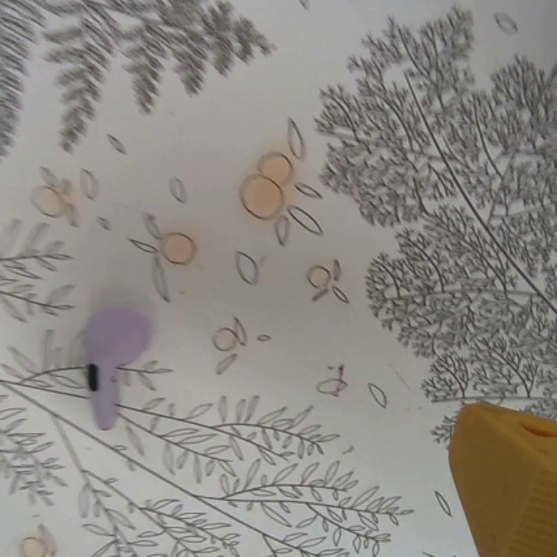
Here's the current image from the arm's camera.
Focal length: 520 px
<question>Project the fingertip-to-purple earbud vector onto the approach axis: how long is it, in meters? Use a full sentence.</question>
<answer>Along the tool axis, the purple earbud sits beyond the tool tip by 0.040 m.</answer>
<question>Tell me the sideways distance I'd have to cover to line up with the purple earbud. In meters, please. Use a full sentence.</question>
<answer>The lateral shift required before the jaws line up with the purple earbud is 0.023 m left.</answer>
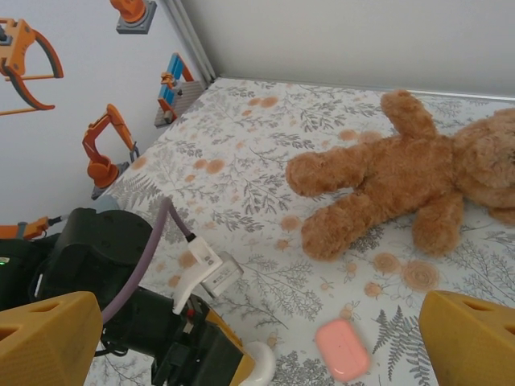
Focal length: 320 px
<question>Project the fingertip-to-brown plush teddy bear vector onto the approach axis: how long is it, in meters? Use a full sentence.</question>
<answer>Along the tool axis, the brown plush teddy bear sits beyond the tool tip by 0.281 m.</answer>
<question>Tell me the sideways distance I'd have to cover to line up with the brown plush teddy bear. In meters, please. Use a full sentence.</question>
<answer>The lateral shift required before the jaws line up with the brown plush teddy bear is 0.194 m right.</answer>
